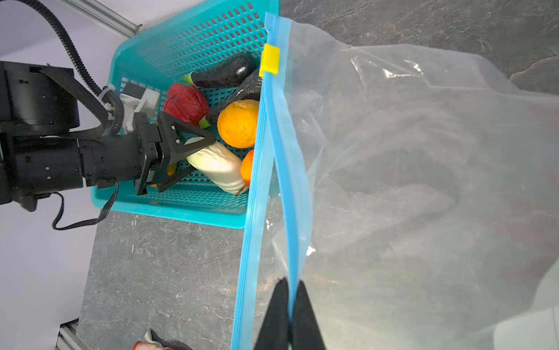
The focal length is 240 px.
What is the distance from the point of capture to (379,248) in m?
0.27

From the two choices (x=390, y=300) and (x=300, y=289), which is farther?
(x=390, y=300)

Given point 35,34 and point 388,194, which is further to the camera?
point 35,34

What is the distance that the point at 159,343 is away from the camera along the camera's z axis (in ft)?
1.41

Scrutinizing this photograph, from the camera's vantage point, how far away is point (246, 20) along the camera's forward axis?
0.973 feet

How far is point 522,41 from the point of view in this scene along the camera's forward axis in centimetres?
21.3

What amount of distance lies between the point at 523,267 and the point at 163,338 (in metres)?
0.50

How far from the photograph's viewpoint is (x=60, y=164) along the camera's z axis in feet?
0.83

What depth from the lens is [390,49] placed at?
27.6cm

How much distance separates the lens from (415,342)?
242 mm

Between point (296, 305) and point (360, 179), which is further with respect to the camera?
point (360, 179)

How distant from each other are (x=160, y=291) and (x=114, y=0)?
61.0 cm

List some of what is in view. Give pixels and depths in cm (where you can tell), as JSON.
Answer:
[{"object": "stiffer zipper", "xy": [284, 160]}, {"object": "zip-top bag", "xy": [422, 175], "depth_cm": 24.9}, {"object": "yellow slider", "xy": [270, 59]}]

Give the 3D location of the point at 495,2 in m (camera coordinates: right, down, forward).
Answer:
(0.223, -0.167, 0.226)

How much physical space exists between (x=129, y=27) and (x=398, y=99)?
70.5 centimetres

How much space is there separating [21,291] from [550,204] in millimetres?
894

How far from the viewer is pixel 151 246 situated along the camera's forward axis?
476 millimetres

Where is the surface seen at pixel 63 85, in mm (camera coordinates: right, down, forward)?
(-211, -83, 236)
